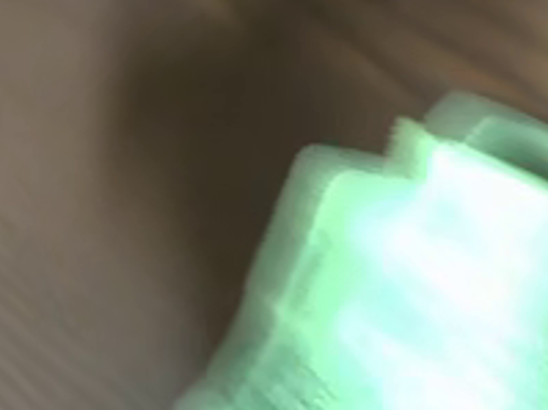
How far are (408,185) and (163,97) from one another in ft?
0.43

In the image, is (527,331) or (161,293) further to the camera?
(161,293)

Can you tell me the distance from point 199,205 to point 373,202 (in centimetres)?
9.0

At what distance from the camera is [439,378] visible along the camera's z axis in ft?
0.71

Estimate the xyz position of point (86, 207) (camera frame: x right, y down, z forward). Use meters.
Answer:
(-0.066, 0.002, 0.334)

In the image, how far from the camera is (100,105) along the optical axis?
0.35 m

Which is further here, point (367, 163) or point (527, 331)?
point (367, 163)

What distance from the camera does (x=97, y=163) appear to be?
0.34 meters

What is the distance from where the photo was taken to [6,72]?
0.38 meters

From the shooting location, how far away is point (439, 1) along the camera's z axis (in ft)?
1.01

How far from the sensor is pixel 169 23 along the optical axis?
13.86 inches

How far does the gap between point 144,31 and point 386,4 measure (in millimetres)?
97

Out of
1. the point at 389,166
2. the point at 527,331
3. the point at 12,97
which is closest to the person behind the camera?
the point at 527,331

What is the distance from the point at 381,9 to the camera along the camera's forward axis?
1.033ft

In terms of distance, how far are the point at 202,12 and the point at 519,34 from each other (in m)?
0.12

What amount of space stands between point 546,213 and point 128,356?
0.15 m

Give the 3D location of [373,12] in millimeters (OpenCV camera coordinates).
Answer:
(35, -66, 316)

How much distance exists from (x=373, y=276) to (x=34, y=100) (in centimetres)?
18.6

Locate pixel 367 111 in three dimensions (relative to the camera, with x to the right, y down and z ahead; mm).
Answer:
(32, -31, 301)

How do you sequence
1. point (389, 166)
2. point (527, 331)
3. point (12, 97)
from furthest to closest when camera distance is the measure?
point (12, 97) > point (389, 166) > point (527, 331)

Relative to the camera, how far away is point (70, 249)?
1.081ft

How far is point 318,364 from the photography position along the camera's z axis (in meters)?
0.23
